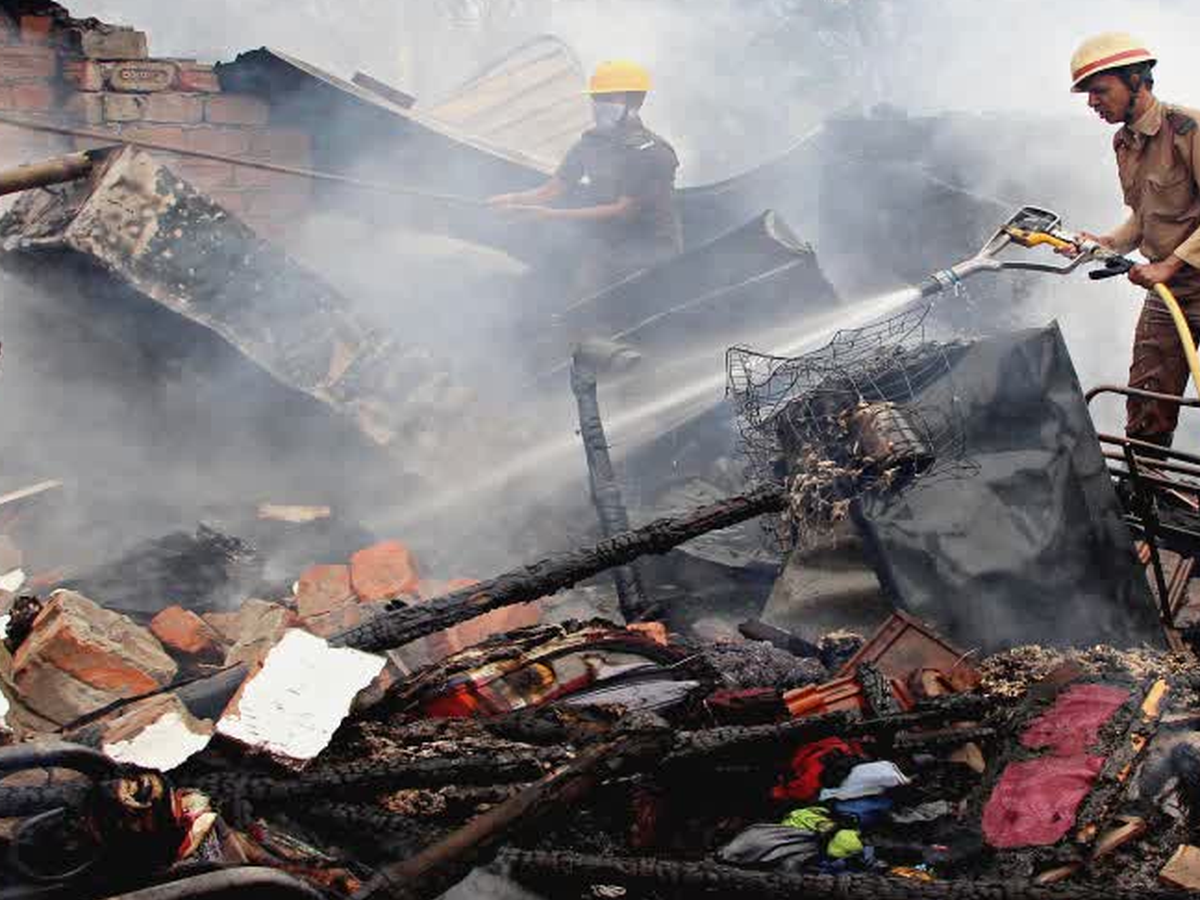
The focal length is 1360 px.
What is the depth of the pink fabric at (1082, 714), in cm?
403.5
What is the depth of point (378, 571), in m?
6.21
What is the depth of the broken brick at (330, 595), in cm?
599.6
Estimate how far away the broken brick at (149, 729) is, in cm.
359.6
